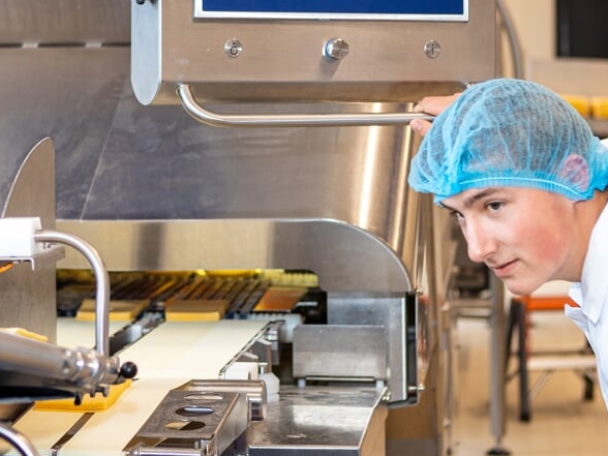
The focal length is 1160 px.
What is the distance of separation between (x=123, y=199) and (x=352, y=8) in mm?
600

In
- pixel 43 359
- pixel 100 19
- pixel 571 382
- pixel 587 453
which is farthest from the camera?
pixel 571 382

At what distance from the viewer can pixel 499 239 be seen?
1435 mm

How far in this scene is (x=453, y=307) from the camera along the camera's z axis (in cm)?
360

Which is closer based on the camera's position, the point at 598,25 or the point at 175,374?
the point at 175,374

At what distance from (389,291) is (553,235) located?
19.1 inches

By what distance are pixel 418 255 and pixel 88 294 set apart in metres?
0.65

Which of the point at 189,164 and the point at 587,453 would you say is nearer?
the point at 189,164

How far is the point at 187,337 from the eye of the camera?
76.6 inches

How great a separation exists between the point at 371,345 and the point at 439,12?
1.73 ft

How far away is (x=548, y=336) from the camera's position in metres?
7.34

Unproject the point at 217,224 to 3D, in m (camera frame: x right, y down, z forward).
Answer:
(-0.15, -0.01, 1.96)

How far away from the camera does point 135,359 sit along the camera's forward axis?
5.89ft

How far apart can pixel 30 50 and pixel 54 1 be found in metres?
0.11

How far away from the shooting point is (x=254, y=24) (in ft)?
5.35

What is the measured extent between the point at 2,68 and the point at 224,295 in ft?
2.09

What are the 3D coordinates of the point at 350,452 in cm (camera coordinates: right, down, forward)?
(6, 28, 147)

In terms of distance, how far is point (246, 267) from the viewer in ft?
6.41

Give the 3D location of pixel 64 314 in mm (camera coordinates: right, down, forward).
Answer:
(-444, 161, 2142)

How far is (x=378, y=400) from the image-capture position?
1.75 m

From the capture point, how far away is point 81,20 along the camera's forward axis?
2294 mm

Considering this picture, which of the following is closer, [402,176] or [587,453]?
[402,176]

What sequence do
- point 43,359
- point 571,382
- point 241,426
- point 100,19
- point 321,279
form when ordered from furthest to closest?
point 571,382 → point 100,19 → point 321,279 → point 241,426 → point 43,359
